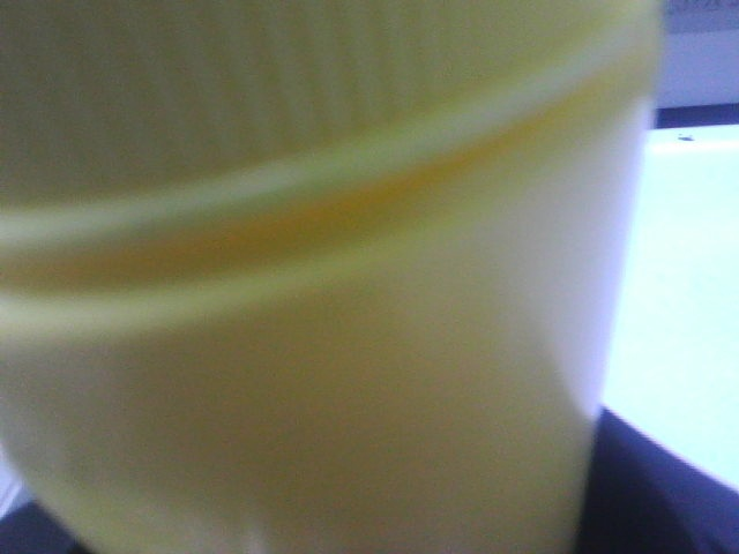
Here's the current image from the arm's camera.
Prompt: What's the z-distance of the spot at [432, 293] from the camera? Use centimetres. Digits only.
Response: 11

Prompt: How far are the spot at [590, 232] and the spot at [404, 530] from each other? Use centimetres. Digits only.
Response: 26

Prompt: How much distance lies between the spot at [631, 283] and the spot at [325, 91], point to point? Use centimetres. Digits only.
Response: 18

Prompt: From this vantage point, how far off is the spot at [631, 283]? Use centimetres. Digits only.
Response: 22

